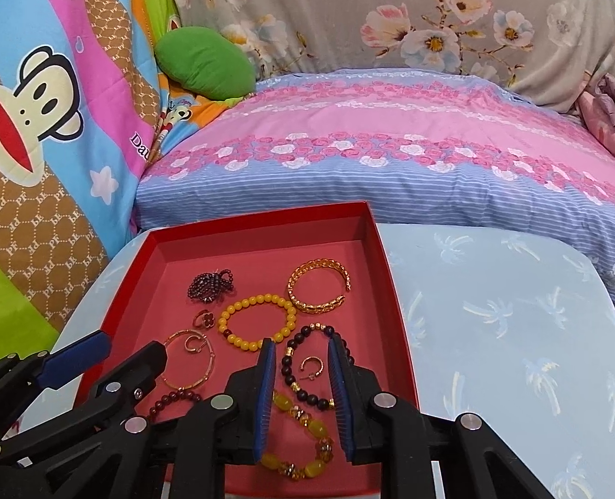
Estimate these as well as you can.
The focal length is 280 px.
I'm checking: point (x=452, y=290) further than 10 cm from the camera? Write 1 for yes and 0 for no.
1
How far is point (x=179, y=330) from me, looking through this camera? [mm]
Around 242 mm.
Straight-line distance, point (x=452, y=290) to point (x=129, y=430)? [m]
The distance is about 0.255 m.
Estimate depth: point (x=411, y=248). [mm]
Estimated at 282 mm.
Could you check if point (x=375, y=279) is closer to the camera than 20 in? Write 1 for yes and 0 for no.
1
